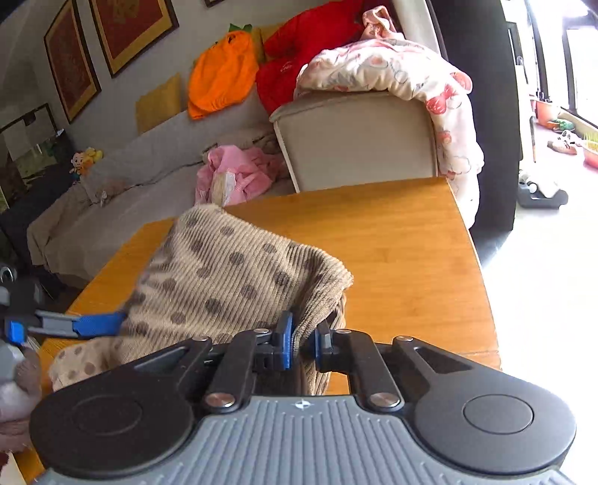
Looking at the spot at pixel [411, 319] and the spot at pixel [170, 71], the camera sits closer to the spot at pixel [411, 319].
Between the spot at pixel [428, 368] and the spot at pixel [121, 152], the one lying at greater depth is the spot at pixel [121, 152].
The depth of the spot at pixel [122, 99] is five feet.
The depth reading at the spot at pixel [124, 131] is five feet.
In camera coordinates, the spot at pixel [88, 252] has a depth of three feet.
